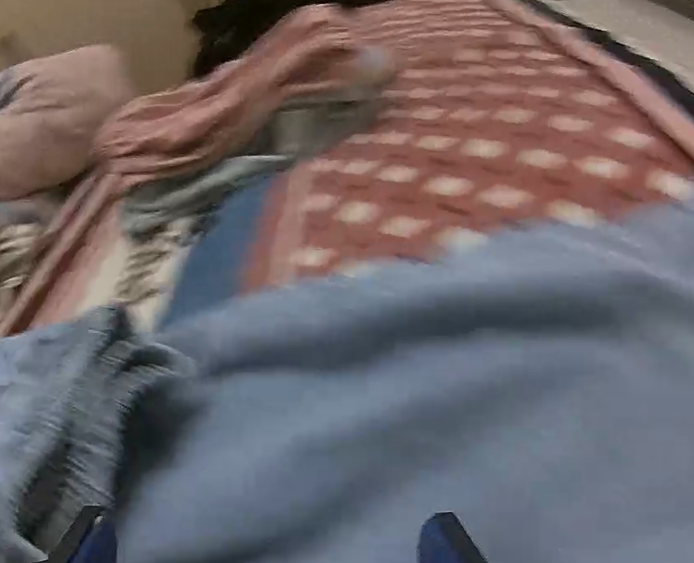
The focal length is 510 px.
The depth of the legs @ (x=526, y=400) is 151 mm.
Between point (x=223, y=62) and point (x=646, y=120), the one closer to the camera is point (x=646, y=120).
The camera sees point (x=229, y=0) at a depth of 1143 mm.
Straight-line distance, the legs @ (x=526, y=400) to point (x=300, y=328): 98 mm.
Seen from the camera, point (x=189, y=171) lies further off than point (x=300, y=328) by about 254 mm.
Of point (x=398, y=77) and point (x=119, y=494), the one in front from the camera's view is point (x=119, y=494).
